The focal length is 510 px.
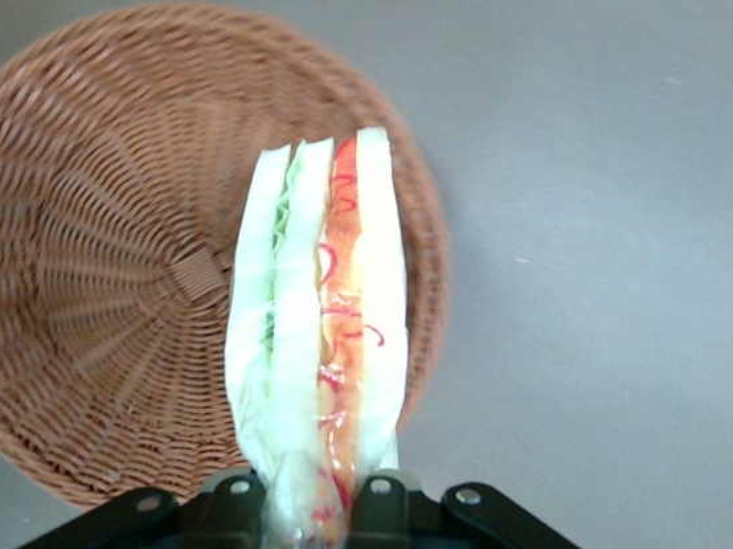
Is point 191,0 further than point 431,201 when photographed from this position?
Yes

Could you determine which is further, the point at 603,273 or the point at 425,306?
the point at 603,273

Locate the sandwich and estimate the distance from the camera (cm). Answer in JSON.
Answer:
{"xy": [319, 340], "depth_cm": 13.8}

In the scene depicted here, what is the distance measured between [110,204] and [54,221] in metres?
0.04

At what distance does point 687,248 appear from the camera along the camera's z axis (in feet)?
1.08

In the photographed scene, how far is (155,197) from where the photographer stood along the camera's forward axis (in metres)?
0.31

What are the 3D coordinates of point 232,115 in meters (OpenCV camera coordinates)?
(-0.081, -0.096, 0.308)

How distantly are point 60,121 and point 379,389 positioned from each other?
27.3cm

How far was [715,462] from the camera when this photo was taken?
342 mm

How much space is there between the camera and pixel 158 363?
32.5 cm

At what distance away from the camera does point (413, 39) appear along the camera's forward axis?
0.32 m

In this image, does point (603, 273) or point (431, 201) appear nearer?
point (431, 201)

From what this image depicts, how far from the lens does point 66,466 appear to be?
298 mm

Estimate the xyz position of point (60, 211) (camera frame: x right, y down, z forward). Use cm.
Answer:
(-19.2, -4.0, 31.6)

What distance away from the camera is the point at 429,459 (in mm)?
344

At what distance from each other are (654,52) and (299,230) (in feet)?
0.92

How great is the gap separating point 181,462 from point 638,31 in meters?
0.39

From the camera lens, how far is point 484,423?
34.1cm

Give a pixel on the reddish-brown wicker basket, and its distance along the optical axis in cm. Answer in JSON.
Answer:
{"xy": [102, 262], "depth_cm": 31.8}
